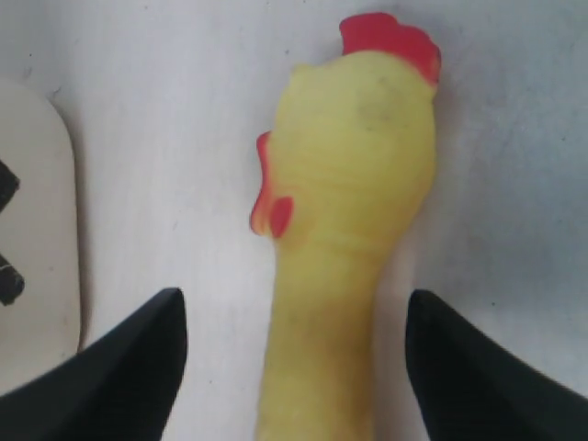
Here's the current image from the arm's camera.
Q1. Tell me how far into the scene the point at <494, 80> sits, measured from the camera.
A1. 12.4 centimetres

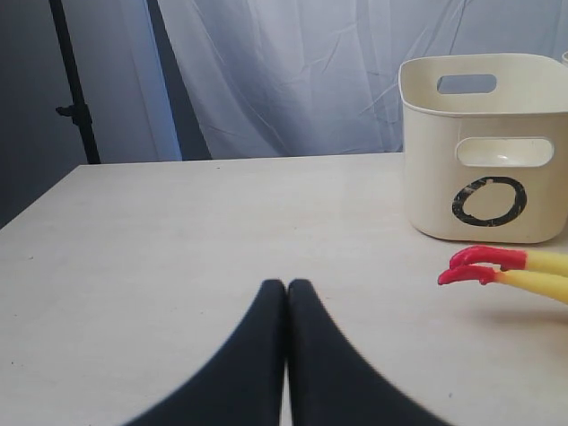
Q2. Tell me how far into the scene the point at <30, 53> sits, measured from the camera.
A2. 96.6 centimetres

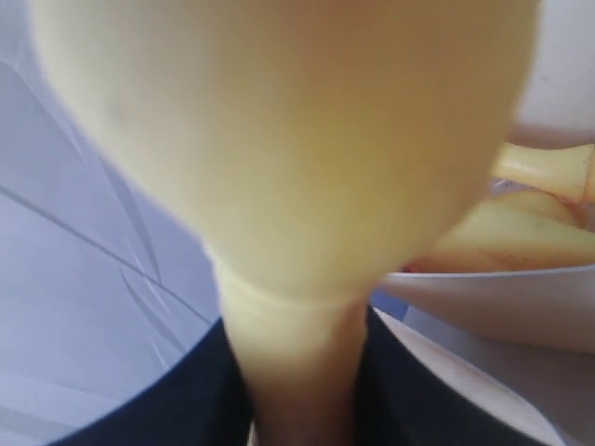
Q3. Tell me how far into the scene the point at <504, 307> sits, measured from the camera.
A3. 24.1 centimetres

